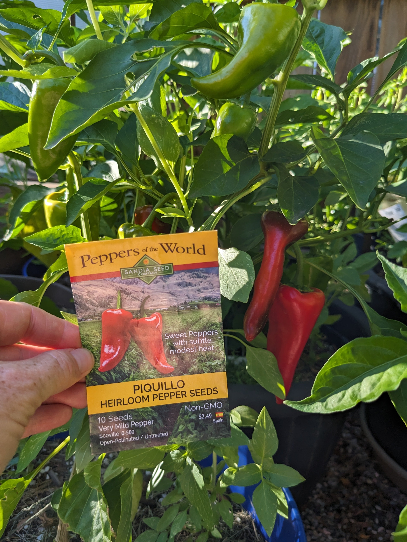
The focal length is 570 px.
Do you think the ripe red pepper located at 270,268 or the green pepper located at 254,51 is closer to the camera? The green pepper is closest.
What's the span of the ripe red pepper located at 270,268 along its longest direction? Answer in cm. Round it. Maybe 10 centimeters.
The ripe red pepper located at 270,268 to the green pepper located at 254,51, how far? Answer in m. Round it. Just about 0.18 meters.
